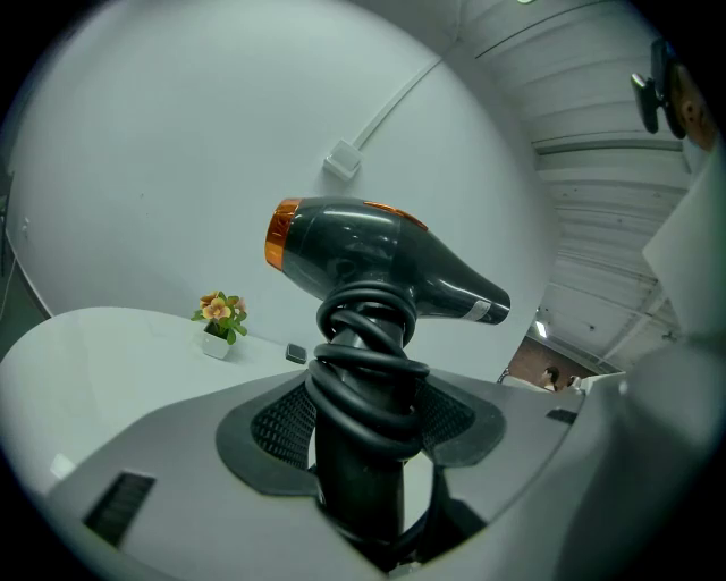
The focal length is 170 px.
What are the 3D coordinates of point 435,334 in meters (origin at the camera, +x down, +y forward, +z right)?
(0.206, 0.728, 0.323)

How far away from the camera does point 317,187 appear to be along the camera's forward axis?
0.415 m

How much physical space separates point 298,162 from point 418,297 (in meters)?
0.484

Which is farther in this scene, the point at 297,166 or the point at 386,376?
the point at 297,166

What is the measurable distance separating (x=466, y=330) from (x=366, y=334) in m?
0.927

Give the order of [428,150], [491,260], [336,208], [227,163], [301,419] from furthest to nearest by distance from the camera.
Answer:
[491,260]
[428,150]
[227,163]
[336,208]
[301,419]

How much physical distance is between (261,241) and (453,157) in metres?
0.732

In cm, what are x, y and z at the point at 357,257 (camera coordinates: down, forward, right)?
(-1.8, 9.8, -0.3)

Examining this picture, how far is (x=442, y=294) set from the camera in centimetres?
10.5

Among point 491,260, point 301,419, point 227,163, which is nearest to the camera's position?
point 301,419

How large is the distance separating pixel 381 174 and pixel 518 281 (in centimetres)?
112.2

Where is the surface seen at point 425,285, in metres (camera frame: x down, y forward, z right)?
(-0.002, 0.103, 0.039)

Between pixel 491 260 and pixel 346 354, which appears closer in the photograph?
pixel 346 354

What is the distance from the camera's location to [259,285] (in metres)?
0.435

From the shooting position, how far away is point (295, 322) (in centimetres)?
50.0

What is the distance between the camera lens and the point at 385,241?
9.8cm

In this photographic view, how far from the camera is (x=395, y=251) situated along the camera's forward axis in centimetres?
9.8

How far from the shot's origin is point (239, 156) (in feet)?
1.050

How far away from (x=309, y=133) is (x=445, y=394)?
23.06 inches

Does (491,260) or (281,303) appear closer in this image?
(281,303)

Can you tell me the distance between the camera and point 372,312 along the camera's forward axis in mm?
96

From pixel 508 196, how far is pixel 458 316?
103.8cm

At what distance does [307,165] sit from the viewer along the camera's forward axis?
1.275 ft
